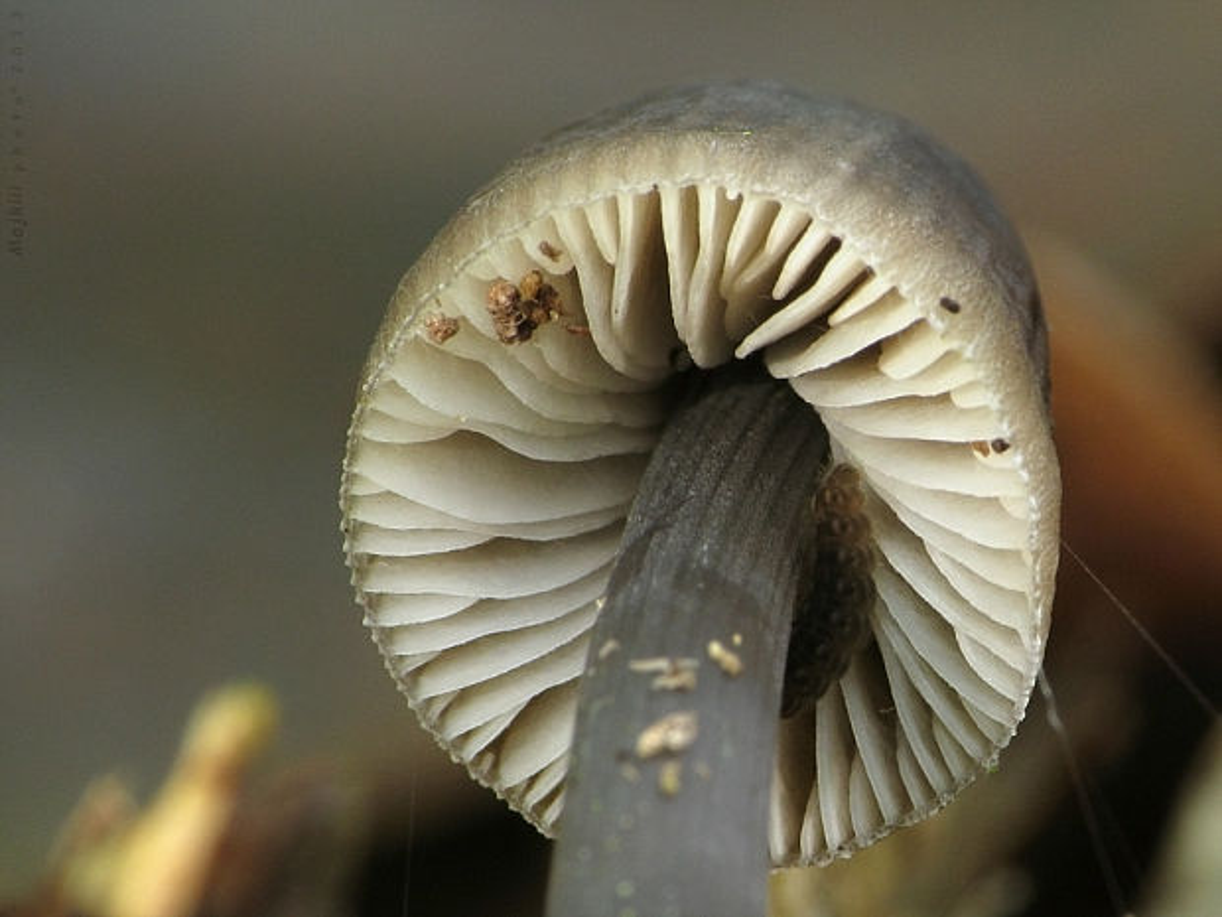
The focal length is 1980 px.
the mushroom cap, width
I need it in inches.
=> 0.8
The small brown debris cluster located at x=523, y=306 to the mushroom cap located at x=590, y=409, how far in inches?
=> 0.2
